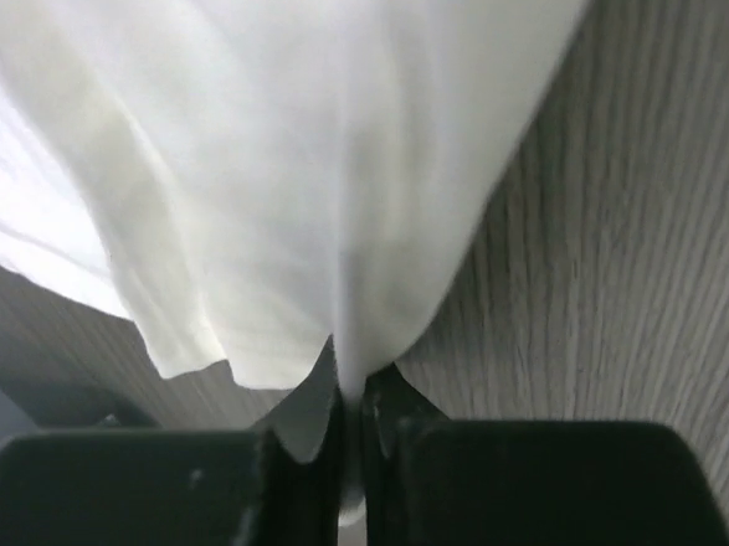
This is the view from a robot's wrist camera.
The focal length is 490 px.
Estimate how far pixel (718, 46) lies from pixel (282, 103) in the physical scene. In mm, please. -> 78 millimetres.
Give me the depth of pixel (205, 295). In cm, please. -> 15.5 centimetres.
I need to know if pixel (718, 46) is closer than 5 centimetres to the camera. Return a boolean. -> False
